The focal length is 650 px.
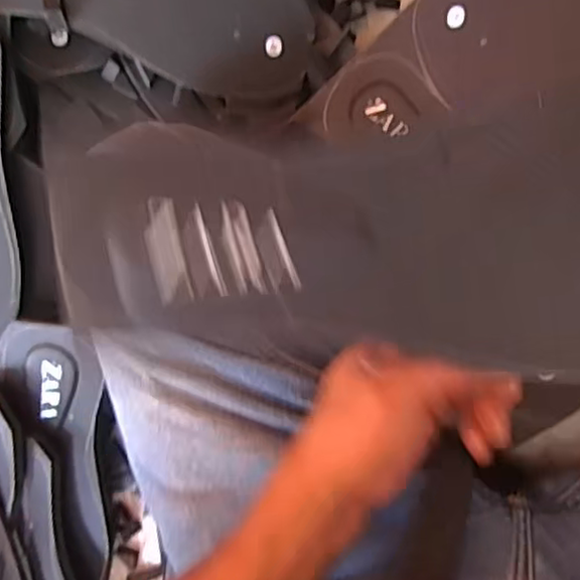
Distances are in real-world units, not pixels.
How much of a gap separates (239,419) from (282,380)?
34mm

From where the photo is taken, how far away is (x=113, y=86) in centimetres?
45.4

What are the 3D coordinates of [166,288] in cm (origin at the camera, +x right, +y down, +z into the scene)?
(-3.8, -0.1, 20.8)

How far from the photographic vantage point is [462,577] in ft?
1.200

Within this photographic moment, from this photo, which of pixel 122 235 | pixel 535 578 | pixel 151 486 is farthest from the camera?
pixel 151 486

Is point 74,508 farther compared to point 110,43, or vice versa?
point 74,508

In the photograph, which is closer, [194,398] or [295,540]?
[295,540]

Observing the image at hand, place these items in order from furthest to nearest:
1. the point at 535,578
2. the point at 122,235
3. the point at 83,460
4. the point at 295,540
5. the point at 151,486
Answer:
the point at 83,460, the point at 151,486, the point at 535,578, the point at 295,540, the point at 122,235

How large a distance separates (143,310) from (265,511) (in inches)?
5.61

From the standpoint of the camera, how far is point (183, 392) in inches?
15.17

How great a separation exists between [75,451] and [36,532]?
0.210ft

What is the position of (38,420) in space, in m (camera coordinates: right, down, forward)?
(-0.179, 0.091, 0.491)

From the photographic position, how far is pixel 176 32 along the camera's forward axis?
1.351 ft

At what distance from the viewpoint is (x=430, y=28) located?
387 millimetres

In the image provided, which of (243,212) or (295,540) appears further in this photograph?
(295,540)

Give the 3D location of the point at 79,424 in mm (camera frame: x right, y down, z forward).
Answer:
(-153, 96, 501)

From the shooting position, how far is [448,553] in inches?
14.48

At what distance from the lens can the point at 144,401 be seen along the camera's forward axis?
393 mm

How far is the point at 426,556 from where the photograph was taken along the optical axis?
1.209ft

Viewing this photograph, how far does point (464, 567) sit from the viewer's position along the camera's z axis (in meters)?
0.368

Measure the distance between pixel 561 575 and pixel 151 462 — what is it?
236mm

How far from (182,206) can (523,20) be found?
267 millimetres

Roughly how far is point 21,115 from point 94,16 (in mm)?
84
